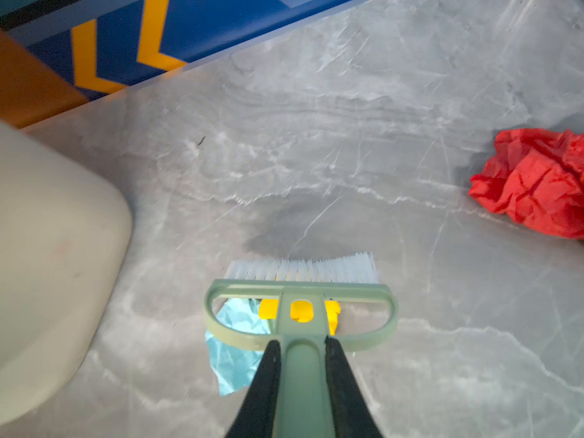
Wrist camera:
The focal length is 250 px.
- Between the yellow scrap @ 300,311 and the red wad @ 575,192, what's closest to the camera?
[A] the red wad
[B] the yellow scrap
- B
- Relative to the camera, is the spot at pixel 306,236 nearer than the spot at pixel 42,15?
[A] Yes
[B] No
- A
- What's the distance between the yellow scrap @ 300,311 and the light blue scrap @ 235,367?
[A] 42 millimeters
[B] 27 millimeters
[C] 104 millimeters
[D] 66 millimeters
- C
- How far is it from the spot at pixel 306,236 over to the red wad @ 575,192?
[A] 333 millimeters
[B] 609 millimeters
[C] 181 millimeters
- C
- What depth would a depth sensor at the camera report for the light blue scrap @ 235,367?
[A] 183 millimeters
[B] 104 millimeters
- A
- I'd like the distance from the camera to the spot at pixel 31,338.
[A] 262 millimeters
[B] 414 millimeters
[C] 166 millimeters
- C
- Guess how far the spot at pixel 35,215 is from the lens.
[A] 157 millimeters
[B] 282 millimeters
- A
